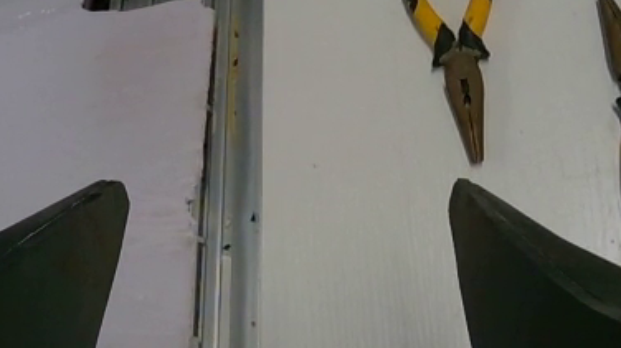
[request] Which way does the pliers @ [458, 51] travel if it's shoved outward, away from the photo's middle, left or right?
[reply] right
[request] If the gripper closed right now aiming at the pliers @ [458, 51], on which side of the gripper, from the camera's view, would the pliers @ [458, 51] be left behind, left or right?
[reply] right
